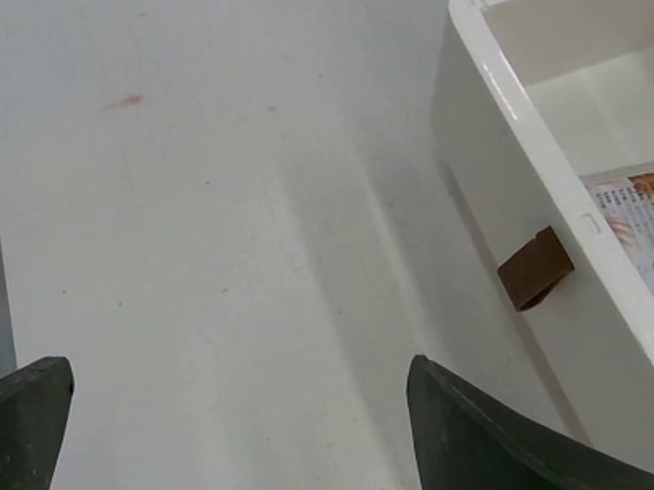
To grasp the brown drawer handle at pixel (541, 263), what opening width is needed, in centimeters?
around 2.1cm
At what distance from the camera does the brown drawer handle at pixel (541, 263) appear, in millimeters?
around 253mm
